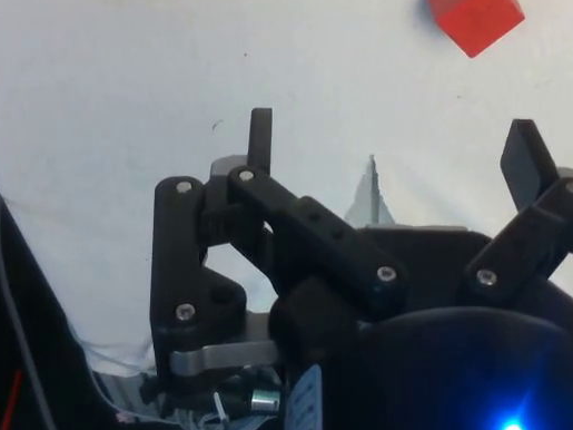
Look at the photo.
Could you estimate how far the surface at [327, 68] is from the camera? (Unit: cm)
59.5
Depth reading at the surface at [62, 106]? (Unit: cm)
62.1
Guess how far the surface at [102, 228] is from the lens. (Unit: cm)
74.0
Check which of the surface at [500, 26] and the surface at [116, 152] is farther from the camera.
surface at [116, 152]
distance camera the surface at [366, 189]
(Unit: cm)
70.0
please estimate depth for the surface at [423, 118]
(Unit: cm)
63.6
